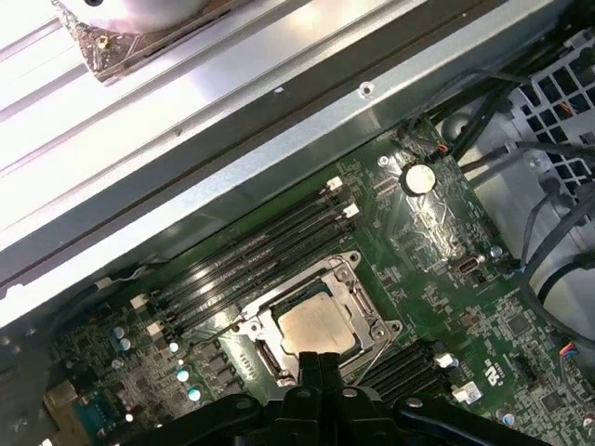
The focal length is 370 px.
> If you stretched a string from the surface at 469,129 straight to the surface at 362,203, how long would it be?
9.7 centimeters
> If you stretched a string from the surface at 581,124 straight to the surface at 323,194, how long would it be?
16.5 centimeters
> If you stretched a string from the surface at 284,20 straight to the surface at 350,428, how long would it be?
28.2 centimeters
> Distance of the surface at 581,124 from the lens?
22.4 centimeters
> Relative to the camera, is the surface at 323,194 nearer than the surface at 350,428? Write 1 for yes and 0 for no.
0
